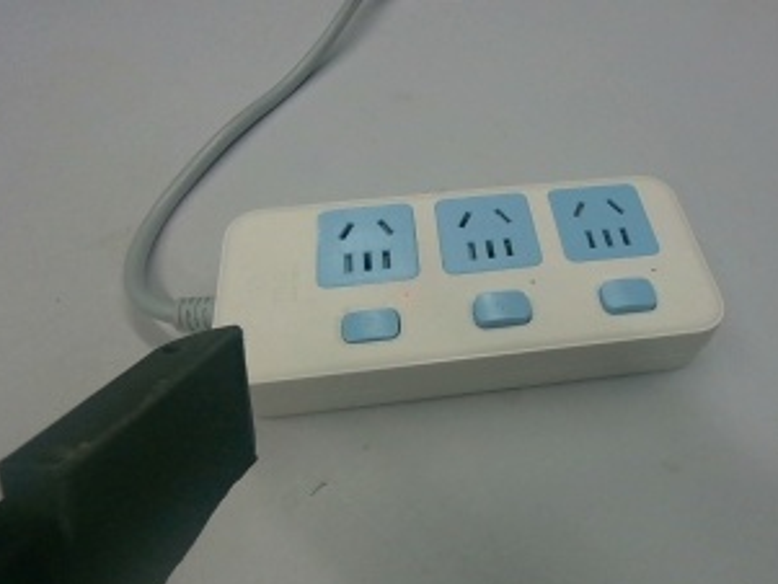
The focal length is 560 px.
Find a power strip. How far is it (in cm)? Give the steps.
Location: (425, 295)
Edges: (215, 318), (703, 264)
Span in pixels = √((703 - 215)² + (318 - 264)²) = 491 px
Real span ≈ 16.3 cm
Depth = focal length × real span / span in pixels = 560 × 16.3 / 491 = 18.6 cm
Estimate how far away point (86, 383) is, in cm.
19.6
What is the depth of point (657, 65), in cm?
30.0
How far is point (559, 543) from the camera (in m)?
0.171
